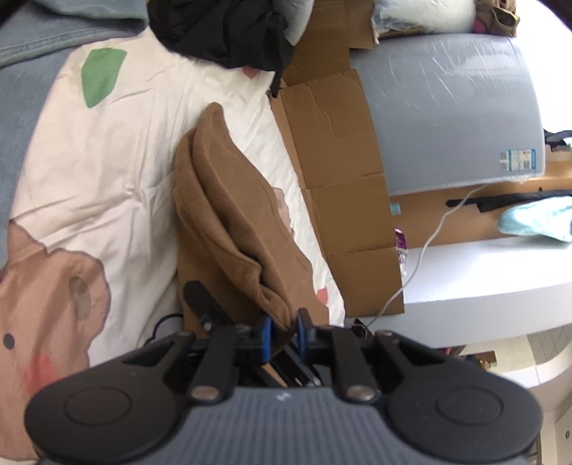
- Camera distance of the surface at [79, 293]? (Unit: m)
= 0.167
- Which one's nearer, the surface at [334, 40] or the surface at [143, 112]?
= surface at [143, 112]
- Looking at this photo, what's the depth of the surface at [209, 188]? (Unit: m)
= 0.215
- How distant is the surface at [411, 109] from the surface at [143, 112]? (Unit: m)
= 0.637
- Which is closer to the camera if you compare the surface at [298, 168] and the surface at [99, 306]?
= surface at [99, 306]
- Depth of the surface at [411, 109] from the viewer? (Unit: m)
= 0.563
